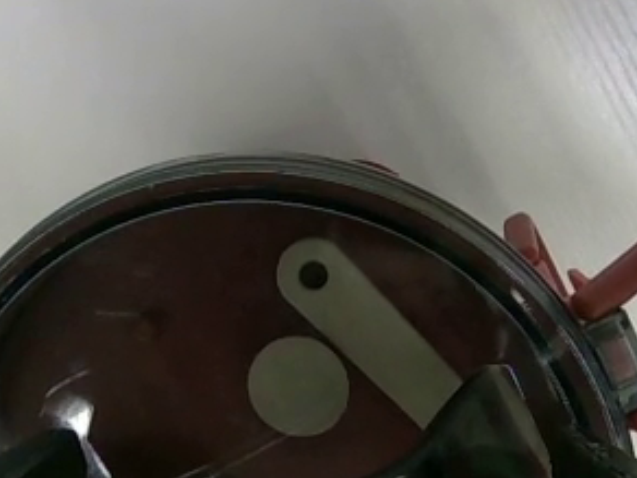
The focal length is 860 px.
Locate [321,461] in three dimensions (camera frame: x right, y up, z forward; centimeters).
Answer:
(0.1, -4.5, 17.0)

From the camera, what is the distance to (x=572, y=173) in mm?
327

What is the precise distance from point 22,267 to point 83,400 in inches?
1.20

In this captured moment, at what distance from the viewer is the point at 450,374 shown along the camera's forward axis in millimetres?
170

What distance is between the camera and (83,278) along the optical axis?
0.16 meters

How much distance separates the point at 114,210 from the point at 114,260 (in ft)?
0.04

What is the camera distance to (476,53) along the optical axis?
1.068 ft

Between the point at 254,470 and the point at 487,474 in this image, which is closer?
the point at 487,474

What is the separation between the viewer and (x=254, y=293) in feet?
0.56

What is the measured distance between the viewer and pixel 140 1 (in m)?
0.33

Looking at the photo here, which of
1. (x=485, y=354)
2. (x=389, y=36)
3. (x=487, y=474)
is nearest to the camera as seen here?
(x=487, y=474)

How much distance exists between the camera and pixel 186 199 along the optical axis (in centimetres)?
15.5

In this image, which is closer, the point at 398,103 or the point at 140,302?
the point at 140,302

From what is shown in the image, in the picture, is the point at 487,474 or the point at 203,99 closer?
the point at 487,474

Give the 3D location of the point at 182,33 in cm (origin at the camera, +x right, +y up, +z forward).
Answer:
(-5.1, 7.6, 33.0)

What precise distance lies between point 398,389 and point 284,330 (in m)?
0.03

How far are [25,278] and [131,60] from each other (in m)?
0.19

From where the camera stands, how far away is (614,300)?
0.15 m

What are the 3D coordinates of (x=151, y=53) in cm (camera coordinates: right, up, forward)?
(-6.3, 6.9, 33.2)

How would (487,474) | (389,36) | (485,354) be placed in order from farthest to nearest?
(389,36)
(485,354)
(487,474)

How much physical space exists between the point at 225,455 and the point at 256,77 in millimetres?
189

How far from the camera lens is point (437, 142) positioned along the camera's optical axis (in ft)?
1.08

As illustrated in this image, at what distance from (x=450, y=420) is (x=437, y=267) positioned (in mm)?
31
